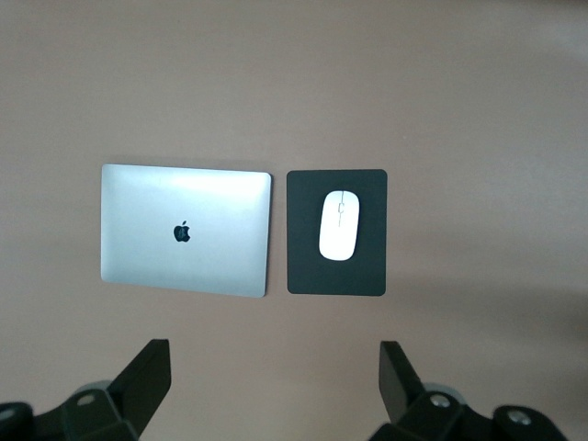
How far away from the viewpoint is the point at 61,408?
0.333ft

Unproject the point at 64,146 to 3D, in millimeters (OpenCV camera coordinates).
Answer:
(-418, -140, 635)

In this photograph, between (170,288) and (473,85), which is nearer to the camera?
(473,85)

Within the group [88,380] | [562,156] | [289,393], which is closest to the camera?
[562,156]

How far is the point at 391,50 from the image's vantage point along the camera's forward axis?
560 millimetres

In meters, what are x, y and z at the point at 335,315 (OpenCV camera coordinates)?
(0.066, 0.154, 0.604)

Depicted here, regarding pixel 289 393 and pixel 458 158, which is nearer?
pixel 458 158

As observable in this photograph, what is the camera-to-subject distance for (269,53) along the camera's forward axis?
0.581 metres

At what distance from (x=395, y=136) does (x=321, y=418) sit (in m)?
0.498

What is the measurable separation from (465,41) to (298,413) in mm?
675

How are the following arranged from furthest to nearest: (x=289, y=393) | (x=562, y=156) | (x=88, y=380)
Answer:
(x=88, y=380) → (x=289, y=393) → (x=562, y=156)

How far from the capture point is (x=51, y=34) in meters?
0.622

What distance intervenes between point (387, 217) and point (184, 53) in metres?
0.437

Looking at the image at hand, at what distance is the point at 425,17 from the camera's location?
0.551m

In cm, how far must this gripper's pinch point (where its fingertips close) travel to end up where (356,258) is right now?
44.0

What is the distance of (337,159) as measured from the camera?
582 mm

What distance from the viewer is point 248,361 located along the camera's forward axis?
0.628m

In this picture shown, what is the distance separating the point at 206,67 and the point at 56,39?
0.279 m

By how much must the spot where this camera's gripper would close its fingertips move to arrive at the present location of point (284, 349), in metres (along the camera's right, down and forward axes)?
(-0.011, 0.156, 0.455)

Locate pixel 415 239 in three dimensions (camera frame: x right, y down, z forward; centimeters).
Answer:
(19.3, 2.4, 57.9)

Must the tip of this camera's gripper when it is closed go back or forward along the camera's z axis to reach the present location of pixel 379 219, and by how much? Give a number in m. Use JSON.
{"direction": "forward", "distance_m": 0.416}

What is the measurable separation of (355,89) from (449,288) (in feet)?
1.170

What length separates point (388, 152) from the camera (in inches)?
22.53

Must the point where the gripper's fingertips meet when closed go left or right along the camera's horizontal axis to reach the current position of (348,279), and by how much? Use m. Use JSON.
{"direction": "right", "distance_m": 0.097}

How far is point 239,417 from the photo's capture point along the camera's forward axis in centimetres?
63.9

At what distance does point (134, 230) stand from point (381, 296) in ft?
1.453
